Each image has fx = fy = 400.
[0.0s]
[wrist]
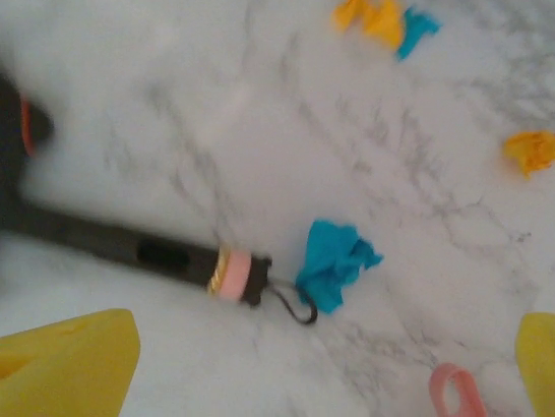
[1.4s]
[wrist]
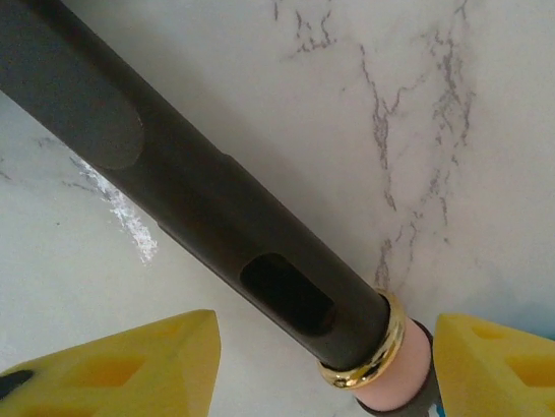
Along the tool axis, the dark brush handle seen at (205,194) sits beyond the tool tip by 5 mm.
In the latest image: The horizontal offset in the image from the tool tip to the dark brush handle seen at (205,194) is 26 mm left.
